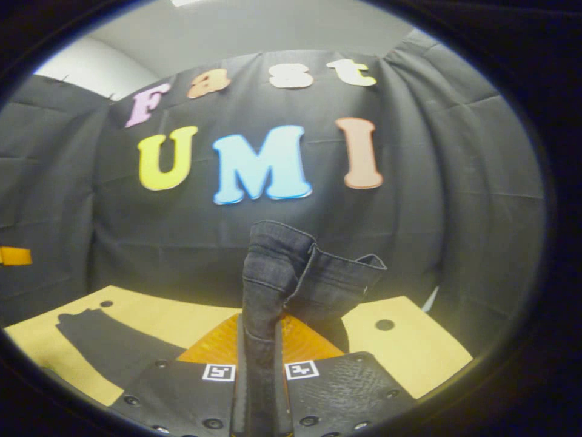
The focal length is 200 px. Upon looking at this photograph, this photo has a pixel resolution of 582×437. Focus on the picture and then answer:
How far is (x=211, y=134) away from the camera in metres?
0.711

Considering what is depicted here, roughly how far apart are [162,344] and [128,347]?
3.66 inches

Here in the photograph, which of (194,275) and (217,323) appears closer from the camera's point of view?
(217,323)

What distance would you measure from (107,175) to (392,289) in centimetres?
163.8

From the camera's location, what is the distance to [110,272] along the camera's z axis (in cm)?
70.8

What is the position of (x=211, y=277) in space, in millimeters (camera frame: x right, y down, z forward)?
(-305, 264, 679)

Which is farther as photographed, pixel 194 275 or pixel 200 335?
pixel 194 275

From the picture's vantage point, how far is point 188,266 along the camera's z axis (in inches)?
27.07

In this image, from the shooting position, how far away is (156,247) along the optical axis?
699 millimetres

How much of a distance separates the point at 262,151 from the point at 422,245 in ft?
2.543

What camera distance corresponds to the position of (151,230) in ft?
2.312

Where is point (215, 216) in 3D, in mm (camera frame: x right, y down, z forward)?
(-281, -10, 687)

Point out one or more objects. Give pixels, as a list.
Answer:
- dark denim jeans [287,273]

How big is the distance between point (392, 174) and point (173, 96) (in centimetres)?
123.9

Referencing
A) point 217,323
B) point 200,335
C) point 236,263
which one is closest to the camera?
point 200,335

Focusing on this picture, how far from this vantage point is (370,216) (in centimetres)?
70.2

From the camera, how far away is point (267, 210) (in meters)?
0.676

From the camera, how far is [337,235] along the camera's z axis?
695 millimetres
